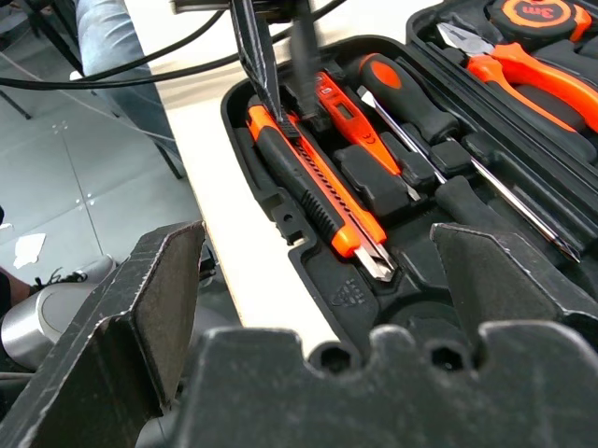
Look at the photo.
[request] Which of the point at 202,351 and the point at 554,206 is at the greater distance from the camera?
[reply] the point at 554,206
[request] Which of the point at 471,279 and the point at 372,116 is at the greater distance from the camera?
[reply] the point at 372,116
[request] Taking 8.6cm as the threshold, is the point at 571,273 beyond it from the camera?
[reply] yes
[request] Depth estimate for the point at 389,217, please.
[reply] 20.4cm
